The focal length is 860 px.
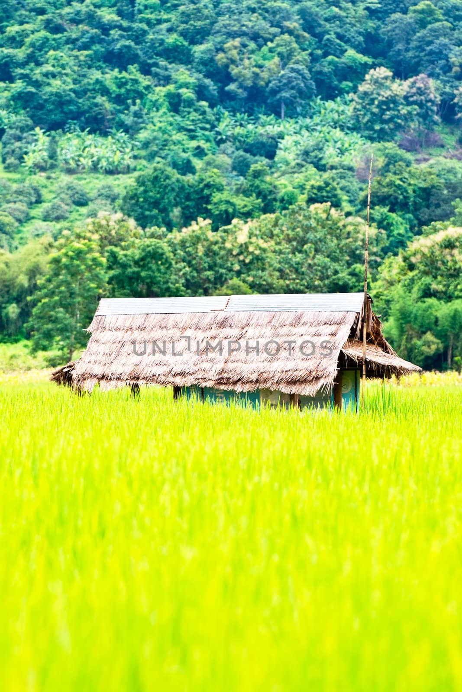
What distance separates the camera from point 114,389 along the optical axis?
13.9 metres

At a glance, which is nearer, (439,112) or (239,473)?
(239,473)

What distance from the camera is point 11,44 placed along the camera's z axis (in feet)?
224

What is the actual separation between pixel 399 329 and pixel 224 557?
2457cm

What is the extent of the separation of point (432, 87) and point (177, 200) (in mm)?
28777

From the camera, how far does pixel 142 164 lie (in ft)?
171

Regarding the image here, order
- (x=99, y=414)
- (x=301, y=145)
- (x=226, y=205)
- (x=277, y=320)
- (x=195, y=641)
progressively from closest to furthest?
(x=195, y=641)
(x=99, y=414)
(x=277, y=320)
(x=226, y=205)
(x=301, y=145)

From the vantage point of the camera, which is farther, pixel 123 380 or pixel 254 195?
pixel 254 195

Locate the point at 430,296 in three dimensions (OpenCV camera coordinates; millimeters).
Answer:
(6216, -1547, 26875)

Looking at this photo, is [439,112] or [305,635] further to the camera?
[439,112]

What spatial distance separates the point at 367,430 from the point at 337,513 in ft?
11.9

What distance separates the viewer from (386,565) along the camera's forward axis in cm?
269

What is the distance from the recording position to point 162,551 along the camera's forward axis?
2.83 m

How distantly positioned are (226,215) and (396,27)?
40.9 m

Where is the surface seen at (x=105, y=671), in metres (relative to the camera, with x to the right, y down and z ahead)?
(-0.26, 0.68, 1.80)

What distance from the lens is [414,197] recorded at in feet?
139

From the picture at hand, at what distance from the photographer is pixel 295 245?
107 ft

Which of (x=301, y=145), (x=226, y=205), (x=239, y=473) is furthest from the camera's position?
(x=301, y=145)

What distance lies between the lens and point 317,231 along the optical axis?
1288 inches

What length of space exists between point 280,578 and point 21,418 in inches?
248

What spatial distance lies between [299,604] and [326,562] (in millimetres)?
475

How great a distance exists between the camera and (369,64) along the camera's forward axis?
235ft

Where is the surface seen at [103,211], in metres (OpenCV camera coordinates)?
(-6.17, -6.51, 41.72)
